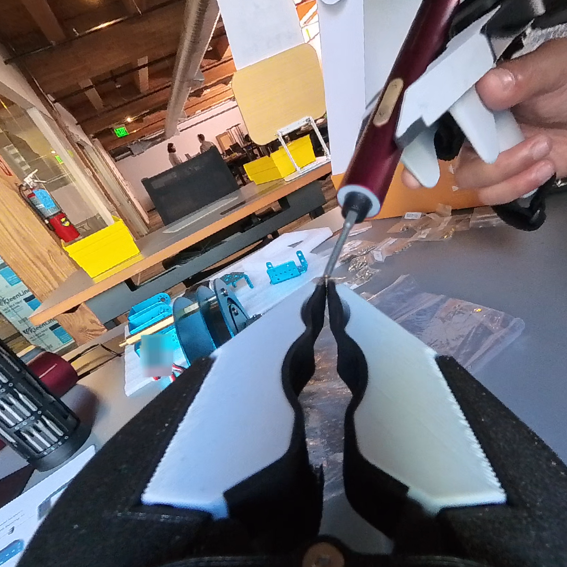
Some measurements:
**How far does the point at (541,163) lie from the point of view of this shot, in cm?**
about 23.1 centimetres

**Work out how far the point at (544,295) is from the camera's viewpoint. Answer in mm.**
about 273 millimetres

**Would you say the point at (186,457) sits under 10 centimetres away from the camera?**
yes

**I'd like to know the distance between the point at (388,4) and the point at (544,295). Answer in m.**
about 0.446 metres

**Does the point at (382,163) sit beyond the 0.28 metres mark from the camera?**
no

